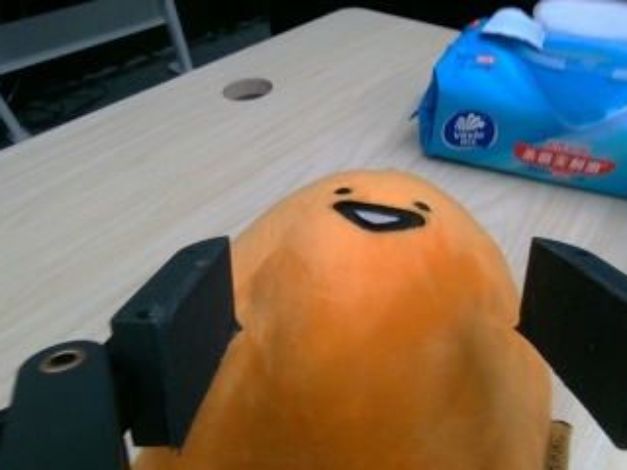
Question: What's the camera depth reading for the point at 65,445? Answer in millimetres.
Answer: Roughly 47 millimetres

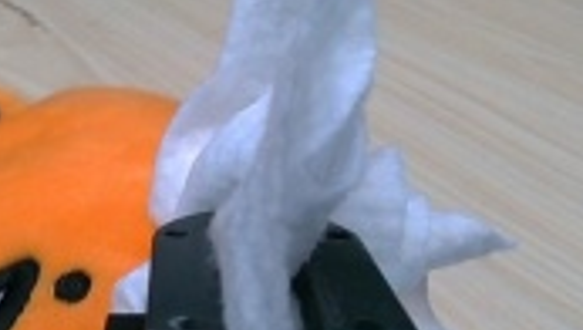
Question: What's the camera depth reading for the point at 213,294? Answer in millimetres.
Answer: Roughly 79 millimetres

